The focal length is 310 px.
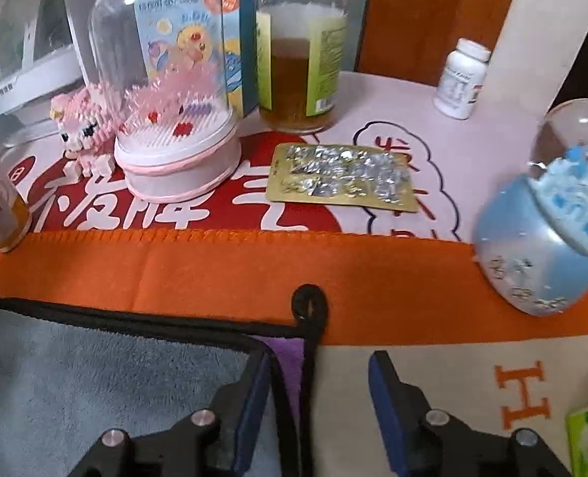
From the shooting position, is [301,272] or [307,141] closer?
[301,272]

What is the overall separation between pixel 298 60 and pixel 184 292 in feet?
0.633

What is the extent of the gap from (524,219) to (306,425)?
17.2 cm

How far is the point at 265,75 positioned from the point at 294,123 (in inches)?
2.14

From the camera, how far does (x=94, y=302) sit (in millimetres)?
176

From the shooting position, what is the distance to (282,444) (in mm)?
119

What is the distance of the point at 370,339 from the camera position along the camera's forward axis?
167mm

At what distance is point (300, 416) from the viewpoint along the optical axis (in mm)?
134

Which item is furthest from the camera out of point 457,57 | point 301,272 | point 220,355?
point 457,57

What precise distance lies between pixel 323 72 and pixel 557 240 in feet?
0.696

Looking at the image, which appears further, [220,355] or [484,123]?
[484,123]

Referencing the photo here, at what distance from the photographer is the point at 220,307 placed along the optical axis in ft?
0.583

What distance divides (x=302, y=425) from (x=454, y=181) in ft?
0.791

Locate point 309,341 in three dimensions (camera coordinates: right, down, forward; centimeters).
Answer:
(0.8, 5.5, 15.9)

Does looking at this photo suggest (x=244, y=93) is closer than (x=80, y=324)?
No

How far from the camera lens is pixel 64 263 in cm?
19.4

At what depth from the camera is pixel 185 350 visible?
0.488ft

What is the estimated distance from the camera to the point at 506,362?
0.155 metres

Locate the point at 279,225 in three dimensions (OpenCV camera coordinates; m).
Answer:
(-0.010, -0.009, 0.217)

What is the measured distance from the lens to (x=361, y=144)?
278mm

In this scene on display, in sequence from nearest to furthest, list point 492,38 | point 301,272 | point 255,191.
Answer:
point 301,272
point 255,191
point 492,38

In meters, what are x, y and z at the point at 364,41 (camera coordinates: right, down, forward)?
(0.094, -0.290, 0.377)
